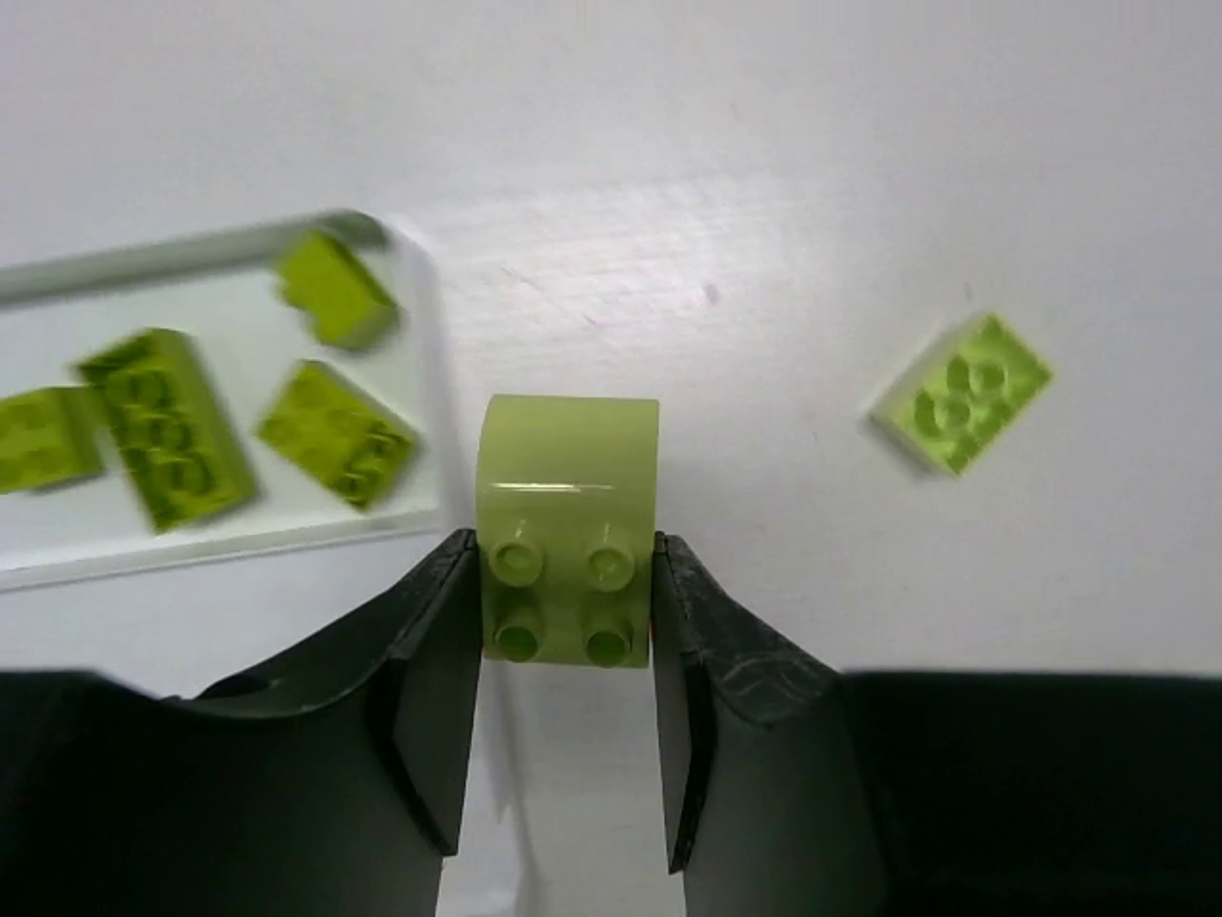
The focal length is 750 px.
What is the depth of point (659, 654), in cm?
12.3
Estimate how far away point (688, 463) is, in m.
0.271
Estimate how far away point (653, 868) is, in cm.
28.7
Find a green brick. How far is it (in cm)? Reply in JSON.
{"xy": [180, 449], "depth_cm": 25.4}
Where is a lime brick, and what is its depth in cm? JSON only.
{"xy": [325, 425], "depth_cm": 25.0}
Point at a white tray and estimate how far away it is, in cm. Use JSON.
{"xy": [205, 287], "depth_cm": 26.6}
